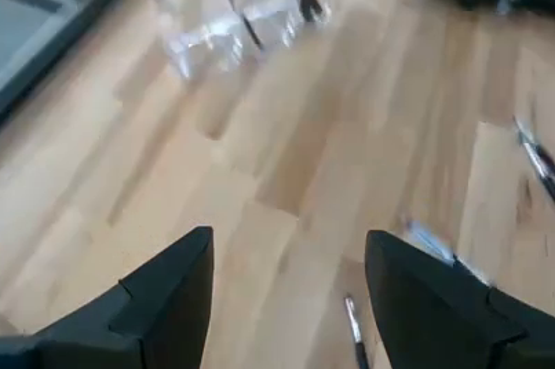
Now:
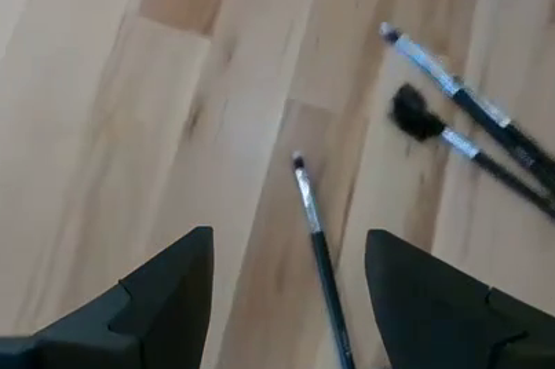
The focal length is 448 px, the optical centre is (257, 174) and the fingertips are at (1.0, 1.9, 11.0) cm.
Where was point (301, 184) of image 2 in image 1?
[349, 310]
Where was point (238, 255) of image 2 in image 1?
[305, 355]
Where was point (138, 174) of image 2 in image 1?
[245, 295]
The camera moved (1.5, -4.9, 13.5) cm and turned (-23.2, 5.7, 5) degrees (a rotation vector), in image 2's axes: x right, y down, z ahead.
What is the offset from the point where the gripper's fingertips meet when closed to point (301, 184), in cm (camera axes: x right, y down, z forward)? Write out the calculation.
Same point in image 1: (349, 310)
Lens distortion: small
Without the rotation = (349, 310) rotated by (23.2, -5.7, -5) degrees = (304, 118)
Parallax in y = 118 - 184 = -66 px
Pixels from centre = 118 - 174 = -56 px
Depth = (focal length * move down - pixels from centre * move ahead) / parallax = (448 * (-4.9) - (-56) * 13.5) / (-66) = (-2195.2 - (-756)) / (-66) = -1439.2 / (-66) = 21.8 cm
Right of the camera = (x - centre x) * depth / focal length = (301 - 257) * 21.8 / 448 = 2.1 cm
Down from the camera = (y - centre y) * depth / focal length = (184 - 174) * 21.8 / 448 = 0.5 cm
From the fingertips = (right, down, depth) - fingertips = (2.1, 0.5, 21.8) - (1.0, 1.9, 11.0) = (1.1, -1.4, 10.8) cm
If I closed now, would that point be between the fingertips? no
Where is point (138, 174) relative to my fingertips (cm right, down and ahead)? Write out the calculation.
Same point in image 1: (245, 295)
Lens distortion: small
Without the rotation = (245, 295) rotated by (23.2, -5.7, -5) degrees = (203, 113)
Parallax in x = 203 - 138 = 65 px
Pixels from centre = 203 - 257 = -54 px
Depth = (focal length * move right - pixels from centre * move ahead) / parallax = (448 * 1.5 - (-54) * 13.5) / 65 = (672 - (-729)) / 65 = 1401 / 65 = 21.6 cm
Right of the camera = (x - centre x) * depth / focal length = (138 - 257) * 21.6 / 448 = -5.7 cm
Down from the camera = (y - centre y) * depth / focal length = (174 - 174) * 21.6 / 448 = 0.0 cm
From the fingertips = (right, down, depth) - fingertips = (-5.7, 0.0, 21.6) - (1.0, 1.9, 11.0) = (-6.7, -1.9, 10.6) cm
If I closed now, would that point be between the fingertips? no
